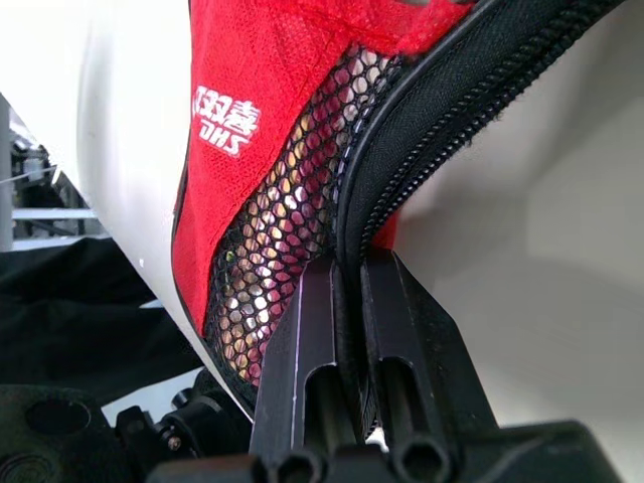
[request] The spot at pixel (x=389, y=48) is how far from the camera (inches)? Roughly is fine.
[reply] The spot at pixel (x=389, y=48) sits about 3 inches away.
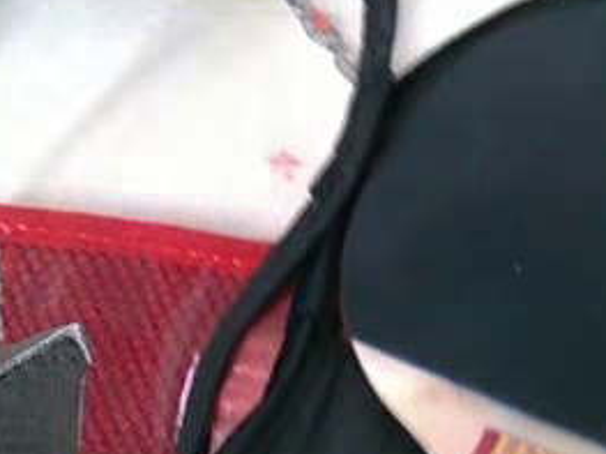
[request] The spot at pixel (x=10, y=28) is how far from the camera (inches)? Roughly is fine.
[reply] The spot at pixel (x=10, y=28) sits about 13 inches away.
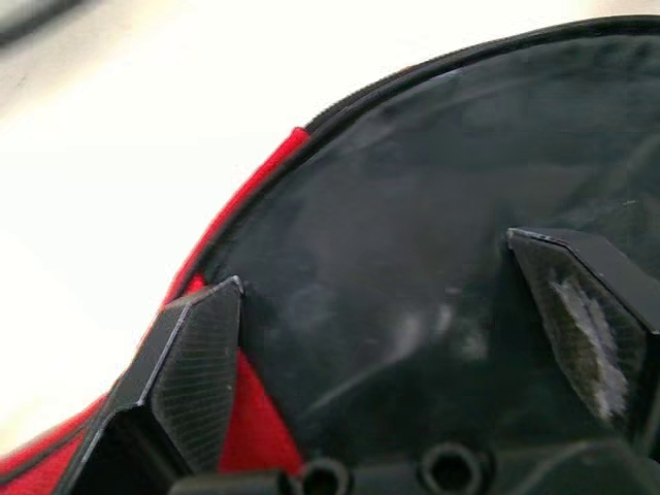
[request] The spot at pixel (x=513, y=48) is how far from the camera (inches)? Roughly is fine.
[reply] The spot at pixel (x=513, y=48) sits about 4 inches away.
